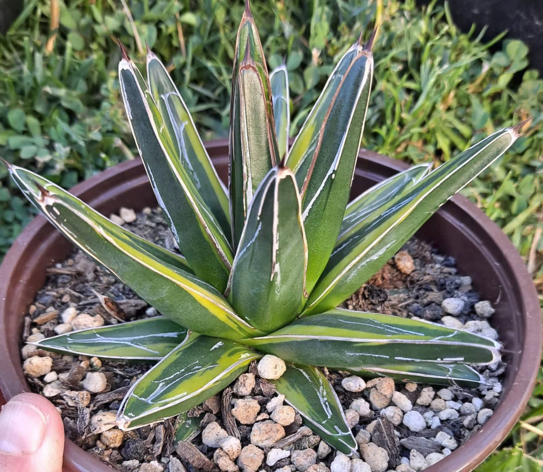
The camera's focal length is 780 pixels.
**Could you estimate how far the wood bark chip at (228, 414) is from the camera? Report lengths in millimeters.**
230 millimeters

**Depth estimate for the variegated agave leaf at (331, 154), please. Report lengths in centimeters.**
21.8 centimeters

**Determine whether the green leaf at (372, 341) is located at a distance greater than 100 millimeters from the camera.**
Yes

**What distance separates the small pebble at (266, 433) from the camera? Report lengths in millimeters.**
225 millimeters

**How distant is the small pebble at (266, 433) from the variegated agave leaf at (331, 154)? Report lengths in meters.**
0.082 meters

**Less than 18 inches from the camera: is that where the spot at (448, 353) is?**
Yes

